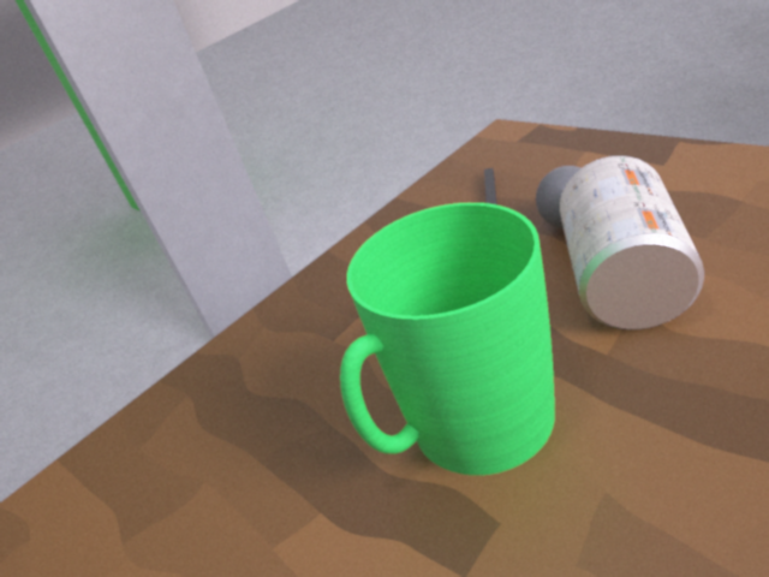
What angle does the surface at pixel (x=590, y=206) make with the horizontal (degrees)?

33°

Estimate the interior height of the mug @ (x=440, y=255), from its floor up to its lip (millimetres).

120 mm

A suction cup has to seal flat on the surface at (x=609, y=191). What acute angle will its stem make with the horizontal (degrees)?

80°

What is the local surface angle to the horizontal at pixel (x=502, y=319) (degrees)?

89°

